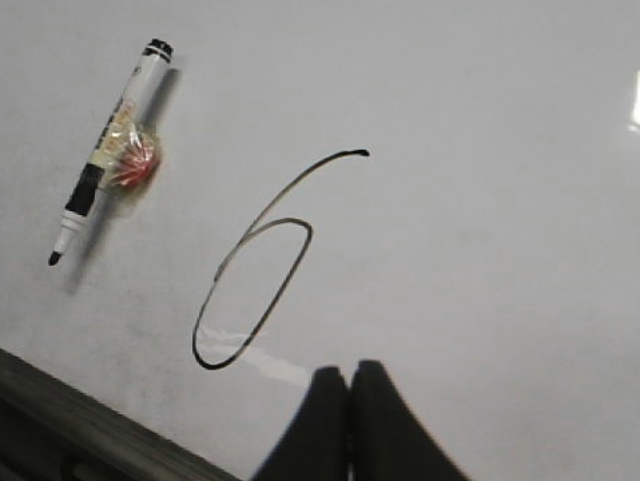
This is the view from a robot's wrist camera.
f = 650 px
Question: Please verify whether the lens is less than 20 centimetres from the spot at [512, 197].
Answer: no

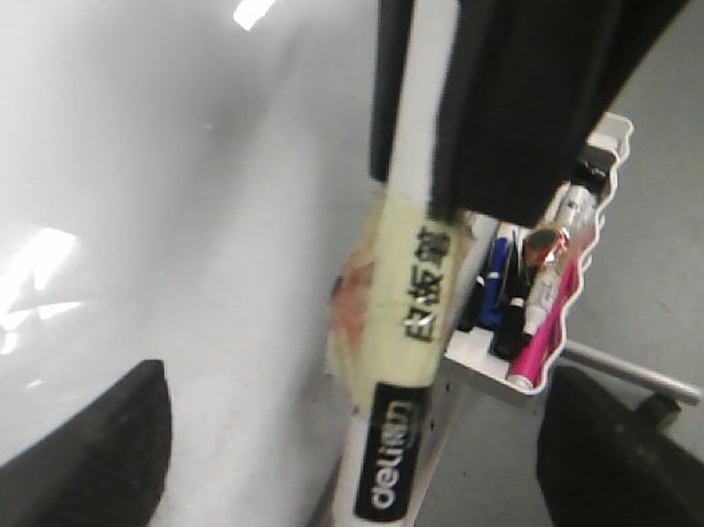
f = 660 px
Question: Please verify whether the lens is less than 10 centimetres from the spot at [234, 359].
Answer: no

